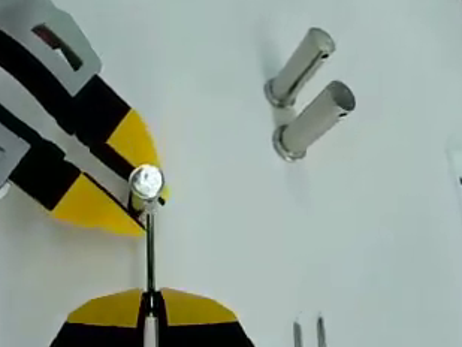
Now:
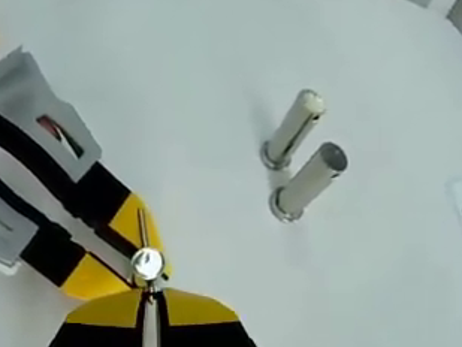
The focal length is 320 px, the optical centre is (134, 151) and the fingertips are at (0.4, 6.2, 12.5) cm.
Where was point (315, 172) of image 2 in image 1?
[321, 110]
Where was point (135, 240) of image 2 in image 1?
[132, 158]
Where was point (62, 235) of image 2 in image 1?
[55, 154]
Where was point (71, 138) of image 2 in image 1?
[69, 49]
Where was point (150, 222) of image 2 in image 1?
[149, 140]
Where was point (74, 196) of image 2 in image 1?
[69, 111]
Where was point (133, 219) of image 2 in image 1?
[132, 135]
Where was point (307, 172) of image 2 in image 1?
[313, 110]
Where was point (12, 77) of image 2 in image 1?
out of view
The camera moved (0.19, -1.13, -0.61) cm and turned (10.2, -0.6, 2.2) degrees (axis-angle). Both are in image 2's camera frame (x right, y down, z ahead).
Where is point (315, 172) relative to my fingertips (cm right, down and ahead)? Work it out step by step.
In image 1: (321, 110)
Lens distortion: too large to triangulate
Estimated depth ≈ 16.0 cm
Right of the camera ≈ 10.2 cm
Down from the camera ≈ 1.2 cm
Offset = (right, down, depth) - fingertips = (10.2, 1.2, 16.0) - (0.4, 6.2, 12.5) = (9.8, -5.0, 3.5) cm
Between the fingers? no
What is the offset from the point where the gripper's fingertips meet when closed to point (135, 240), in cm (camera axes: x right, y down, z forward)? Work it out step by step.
In image 1: (132, 158)
Lens distortion: too large to triangulate
Estimated depth ≈ 14.4 cm
Right of the camera = (x - centre x) · depth / focal length = (135 - 134) · 14.4 / 320 = 0.0 cm
Down from the camera = (y - centre y) · depth / focal length = (240 - 151) · 14.4 / 320 = 4.0 cm
Offset = (right, down, depth) - fingertips = (0.0, 4.0, 14.4) - (0.4, 6.2, 12.5) = (-0.4, -2.2, 1.9) cm
Between the fingers? no
